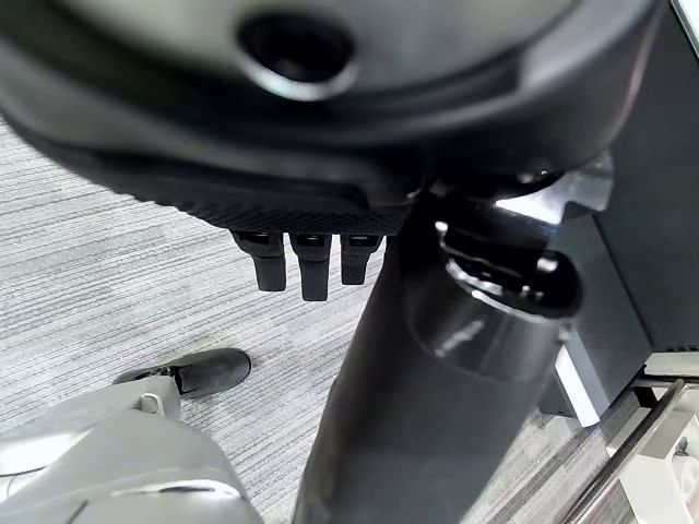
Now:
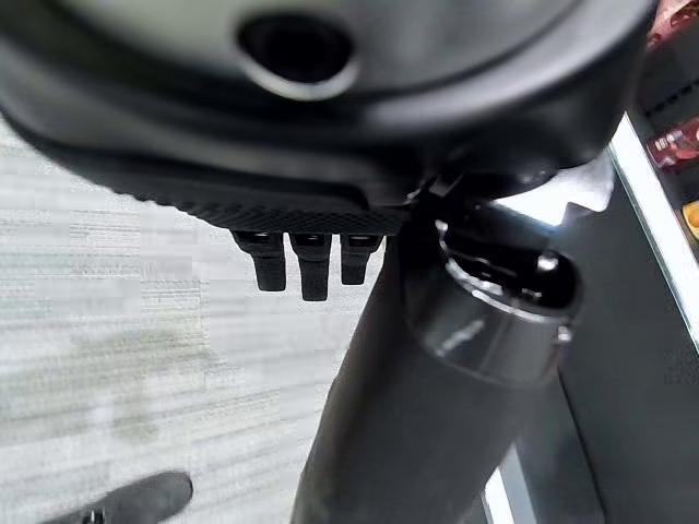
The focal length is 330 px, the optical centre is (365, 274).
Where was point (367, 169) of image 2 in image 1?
on the gripper
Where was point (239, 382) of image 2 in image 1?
hidden
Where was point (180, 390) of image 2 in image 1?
hidden
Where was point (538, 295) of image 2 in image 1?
on the gripper
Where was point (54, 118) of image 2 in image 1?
on the gripper
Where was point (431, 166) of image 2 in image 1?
on the gripper
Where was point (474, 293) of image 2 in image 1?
moved
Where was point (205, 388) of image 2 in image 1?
hidden
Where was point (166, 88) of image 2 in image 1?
on the gripper
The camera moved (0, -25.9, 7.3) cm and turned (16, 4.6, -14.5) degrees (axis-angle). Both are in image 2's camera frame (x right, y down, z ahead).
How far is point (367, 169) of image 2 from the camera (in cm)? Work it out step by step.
Same point in image 1: it moves with the camera, so can't triangulate
Estimated depth ≈ 6.4 cm
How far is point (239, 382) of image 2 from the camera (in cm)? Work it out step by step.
Same point in image 1: hidden, so can't triangulate
Estimated depth ≈ 60.8 cm
